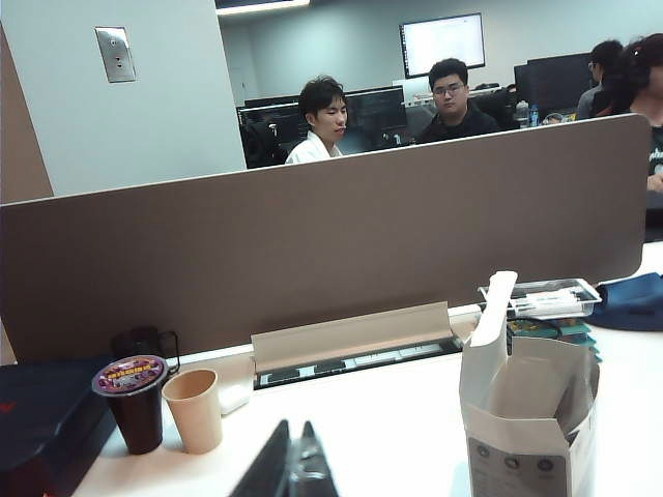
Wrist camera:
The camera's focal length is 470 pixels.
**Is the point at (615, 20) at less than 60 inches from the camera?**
No

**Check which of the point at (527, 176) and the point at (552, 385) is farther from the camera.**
point at (527, 176)

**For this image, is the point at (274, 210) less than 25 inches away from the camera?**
No

